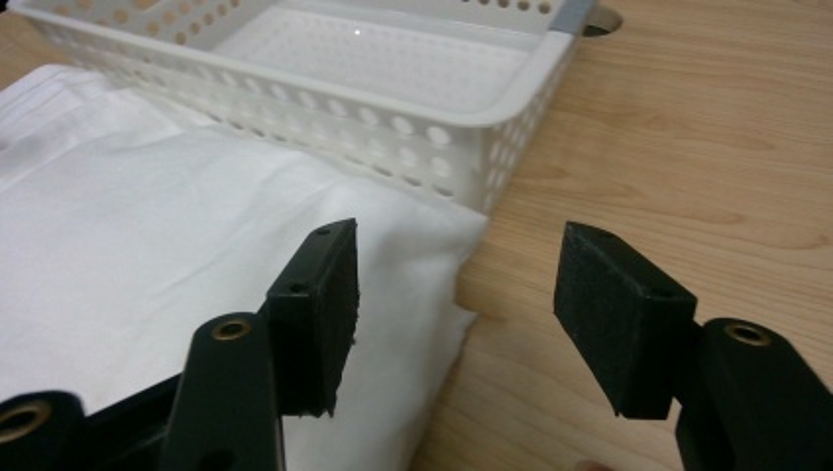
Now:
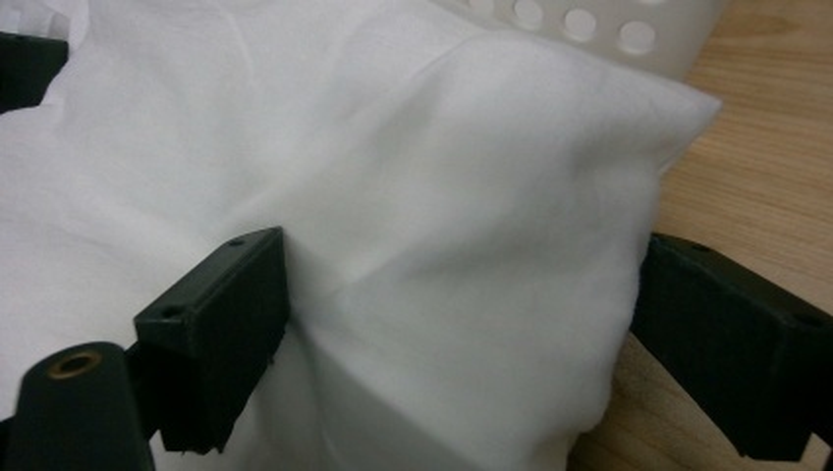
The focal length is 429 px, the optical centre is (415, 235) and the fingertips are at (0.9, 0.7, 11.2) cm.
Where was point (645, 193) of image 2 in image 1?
[447, 275]
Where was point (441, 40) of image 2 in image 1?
[322, 180]
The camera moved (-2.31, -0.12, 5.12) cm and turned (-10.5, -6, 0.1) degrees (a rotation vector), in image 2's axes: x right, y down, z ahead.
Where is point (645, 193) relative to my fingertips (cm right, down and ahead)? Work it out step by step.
Same point in image 1: (447, 275)
Lens distortion: small
With the camera's turn undone = (447, 275) rotated by (10.5, 6, -0.1) degrees = (493, 196)
Parallax in x = 493 - 645 = -152 px
Pixels from centre = 493 - 415 = 78 px
Depth = (focal length * move right - pixels from centre * move ahead) / parallax = (429 * (-2.31) - 78 * 5.12) / (-152) = (-990.99 - 399.36) / (-152) = -1390.35 / (-152) = 9.1 cm
Right of the camera = (x - centre x) * depth / focal length = (645 - 415) * 9.1 / 429 = 4.9 cm
Down from the camera = (y - centre y) * depth / focal length = (193 - 235) * 9.1 / 429 = -0.9 cm
From the fingertips = (right, down, depth) - fingertips = (4.9, -0.9, 9.1) - (0.9, 0.7, 11.2) = (4.0, -1.6, -2.1) cm
Is that point where the fingertips would close? no
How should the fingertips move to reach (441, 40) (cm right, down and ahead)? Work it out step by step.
Same point in image 1: (322, 180)
Lens distortion: small
With the camera's turn undone = (322, 180) rotated by (10.5, 6, -0.1) degrees = (365, 99)
Parallax in x = 365 - 441 = -76 px
Pixels from centre = 365 - 415 = -50 px
Depth = (focal length * move right - pixels from centre * move ahead) / parallax = (429 * (-2.31) - (-50) * 5.12) / (-76) = (-990.99 - (-256)) / (-76) = -734.99 / (-76) = 9.7 cm
Right of the camera = (x - centre x) * depth / focal length = (441 - 415) * 9.7 / 429 = 0.6 cm
Down from the camera = (y - centre y) * depth / focal length = (40 - 235) * 9.7 / 429 = -4.4 cm
From the fingertips = (right, down, depth) - fingertips = (0.6, -4.4, 9.7) - (0.9, 0.7, 11.2) = (-0.3, -5.1, -1.5) cm
Is that point where the fingertips would close? no
